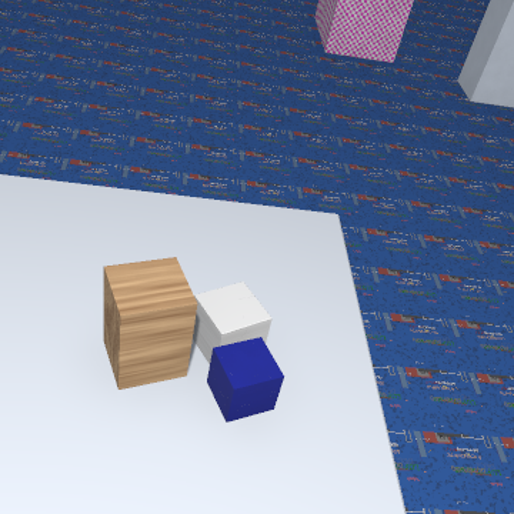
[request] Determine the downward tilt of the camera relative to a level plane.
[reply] roughly 39 deg
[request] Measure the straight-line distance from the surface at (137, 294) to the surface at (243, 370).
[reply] roughly 8 centimetres
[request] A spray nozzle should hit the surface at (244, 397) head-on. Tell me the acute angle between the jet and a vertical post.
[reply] roughly 90 deg
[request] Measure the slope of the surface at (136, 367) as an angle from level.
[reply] roughly 90 deg
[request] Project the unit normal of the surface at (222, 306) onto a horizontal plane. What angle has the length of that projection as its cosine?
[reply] roughly 90 deg
